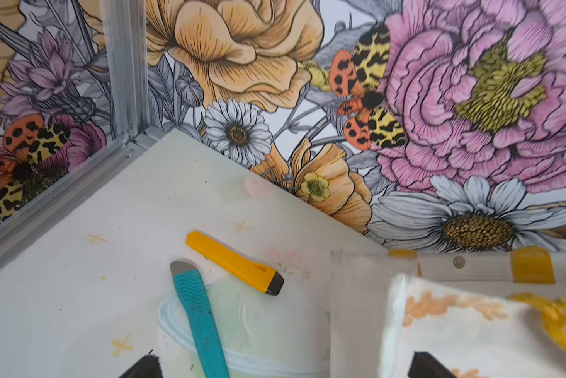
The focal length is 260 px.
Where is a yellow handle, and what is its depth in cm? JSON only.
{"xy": [256, 275], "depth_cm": 36.6}
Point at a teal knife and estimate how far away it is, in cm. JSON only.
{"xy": [187, 278], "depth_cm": 33.1}
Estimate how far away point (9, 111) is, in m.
0.287
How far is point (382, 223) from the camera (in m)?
0.498
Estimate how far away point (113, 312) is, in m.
0.295
